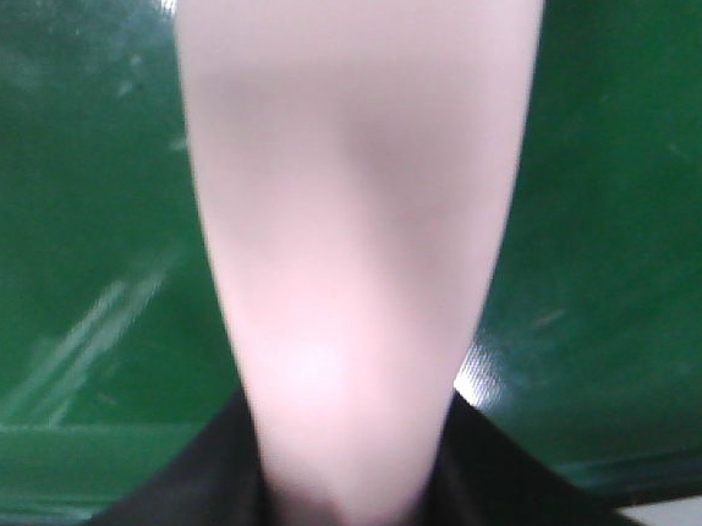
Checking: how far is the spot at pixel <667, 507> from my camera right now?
17.0 cm.
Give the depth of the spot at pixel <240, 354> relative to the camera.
Approximately 8.3 cm.
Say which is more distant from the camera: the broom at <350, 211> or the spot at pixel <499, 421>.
The spot at pixel <499, 421>.
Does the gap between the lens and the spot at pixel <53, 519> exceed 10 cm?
Yes.
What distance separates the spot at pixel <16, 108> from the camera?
The depth is 13.5 cm.
